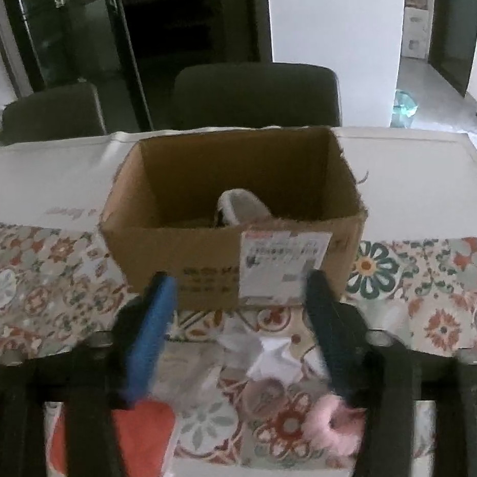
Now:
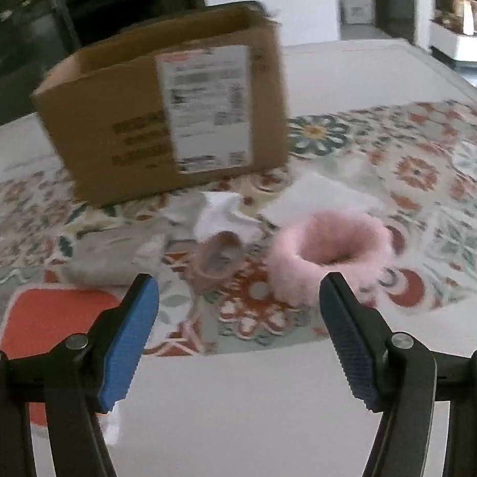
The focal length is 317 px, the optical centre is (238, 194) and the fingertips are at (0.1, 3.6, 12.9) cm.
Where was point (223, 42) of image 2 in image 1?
[308, 229]
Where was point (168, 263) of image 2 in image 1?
[220, 387]
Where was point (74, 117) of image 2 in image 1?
[144, 254]
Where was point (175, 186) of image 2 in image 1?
[231, 307]
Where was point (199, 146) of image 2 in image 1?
[262, 291]
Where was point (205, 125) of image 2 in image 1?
[273, 280]
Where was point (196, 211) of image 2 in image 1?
[249, 348]
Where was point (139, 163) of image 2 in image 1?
[202, 292]
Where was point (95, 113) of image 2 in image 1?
[168, 257]
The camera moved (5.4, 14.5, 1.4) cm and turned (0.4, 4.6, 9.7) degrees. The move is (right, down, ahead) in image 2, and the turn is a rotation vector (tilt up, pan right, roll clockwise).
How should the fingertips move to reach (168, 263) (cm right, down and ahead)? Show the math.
Same point in image 1: (220, 387)
Lens distortion: too large to triangulate
Estimated depth: about 27.2 cm
Right of the camera: about -6.2 cm
Down from the camera: about 6.1 cm
Offset = (right, down, depth) - fingertips = (-6.2, 6.1, 27.2) - (0.1, 3.6, 12.9) = (-6.3, 2.5, 14.3) cm
Between the fingers? no
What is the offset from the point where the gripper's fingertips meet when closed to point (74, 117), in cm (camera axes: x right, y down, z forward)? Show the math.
Same point in image 1: (144, 254)
Lens distortion: too large to triangulate
Estimated depth: about 25.8 cm
Right of the camera: about -15.2 cm
Down from the camera: about -7.1 cm
Offset = (right, down, depth) - fingertips = (-15.2, -7.1, 25.8) - (0.1, 3.6, 12.9) = (-15.3, -10.7, 12.9) cm
Between the fingers? no
